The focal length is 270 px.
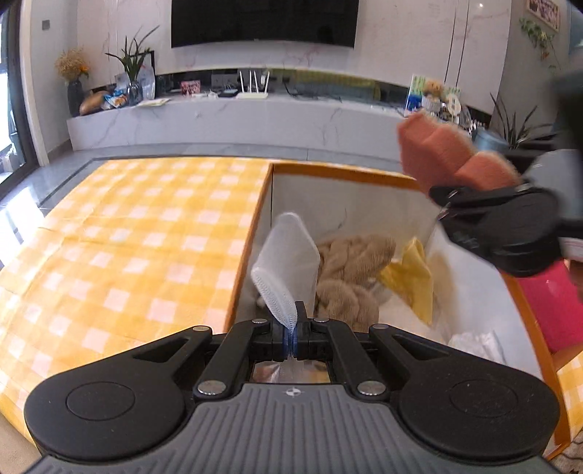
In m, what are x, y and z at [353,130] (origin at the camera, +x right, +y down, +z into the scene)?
(0.364, -0.677, 1.518)

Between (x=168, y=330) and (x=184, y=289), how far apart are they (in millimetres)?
56

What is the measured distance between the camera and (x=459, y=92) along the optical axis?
4.651 feet

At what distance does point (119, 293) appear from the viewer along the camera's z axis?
276mm

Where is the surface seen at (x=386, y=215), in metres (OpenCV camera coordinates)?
(0.103, -0.031, 0.291)

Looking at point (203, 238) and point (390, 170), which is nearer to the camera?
point (203, 238)

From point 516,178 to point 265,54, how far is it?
1.80m

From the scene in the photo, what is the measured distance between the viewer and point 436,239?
0.29 metres

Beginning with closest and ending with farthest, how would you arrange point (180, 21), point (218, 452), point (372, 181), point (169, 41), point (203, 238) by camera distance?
point (218, 452)
point (372, 181)
point (203, 238)
point (180, 21)
point (169, 41)

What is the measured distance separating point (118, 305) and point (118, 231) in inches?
5.91

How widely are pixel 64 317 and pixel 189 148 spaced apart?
1.55 metres

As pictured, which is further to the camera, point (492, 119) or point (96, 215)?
point (492, 119)

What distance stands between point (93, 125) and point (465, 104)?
2.76m

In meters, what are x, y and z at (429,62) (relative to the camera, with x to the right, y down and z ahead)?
(0.899, -1.197, 1.341)

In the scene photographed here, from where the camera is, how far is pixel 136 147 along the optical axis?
1632 mm

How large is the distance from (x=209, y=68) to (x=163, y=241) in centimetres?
170.2

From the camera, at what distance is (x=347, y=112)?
144.8cm

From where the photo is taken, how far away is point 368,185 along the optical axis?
271mm

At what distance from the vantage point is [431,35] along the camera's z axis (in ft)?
3.96

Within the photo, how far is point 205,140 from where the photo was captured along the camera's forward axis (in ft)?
5.33

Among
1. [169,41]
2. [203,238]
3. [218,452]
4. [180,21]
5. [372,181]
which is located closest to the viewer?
[218,452]

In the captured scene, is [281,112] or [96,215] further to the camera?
[281,112]

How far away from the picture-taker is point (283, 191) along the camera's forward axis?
284mm
